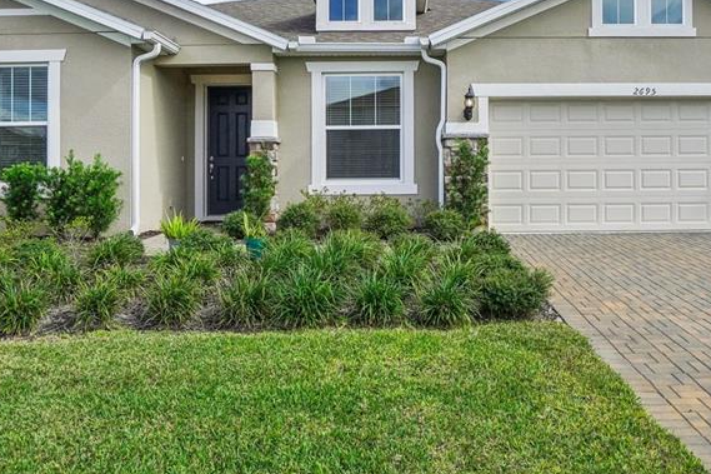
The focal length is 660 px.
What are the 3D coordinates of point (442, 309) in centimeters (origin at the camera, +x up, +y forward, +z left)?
(-62, 585, -76)

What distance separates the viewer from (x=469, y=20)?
1102 centimetres

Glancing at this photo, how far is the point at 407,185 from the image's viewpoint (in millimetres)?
11861

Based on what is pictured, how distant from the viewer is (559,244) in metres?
10.4

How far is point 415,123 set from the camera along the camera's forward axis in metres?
11.8

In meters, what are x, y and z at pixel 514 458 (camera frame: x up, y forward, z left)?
(-1.07, 3.36, -0.77)

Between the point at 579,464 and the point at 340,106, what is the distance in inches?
365

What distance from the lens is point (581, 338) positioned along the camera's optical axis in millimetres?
5384

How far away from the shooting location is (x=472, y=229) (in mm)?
11135

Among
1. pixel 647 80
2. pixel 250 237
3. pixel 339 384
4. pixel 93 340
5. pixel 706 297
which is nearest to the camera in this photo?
pixel 339 384

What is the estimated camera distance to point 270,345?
514 cm

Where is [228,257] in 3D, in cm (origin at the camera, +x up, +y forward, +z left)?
(-21, 726, 140)

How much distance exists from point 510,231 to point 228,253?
6.04m

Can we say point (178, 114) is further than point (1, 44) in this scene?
Yes

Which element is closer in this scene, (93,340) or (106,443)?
(106,443)

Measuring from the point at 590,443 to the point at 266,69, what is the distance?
8.97 m

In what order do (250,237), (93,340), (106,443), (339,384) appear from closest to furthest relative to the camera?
(106,443) < (339,384) < (93,340) < (250,237)

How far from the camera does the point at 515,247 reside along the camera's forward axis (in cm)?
1027

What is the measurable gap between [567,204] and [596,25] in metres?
3.14

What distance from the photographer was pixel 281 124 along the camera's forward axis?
11757 mm

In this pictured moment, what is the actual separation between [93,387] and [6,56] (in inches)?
316

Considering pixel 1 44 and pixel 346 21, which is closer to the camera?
pixel 1 44

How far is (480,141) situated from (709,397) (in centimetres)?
750
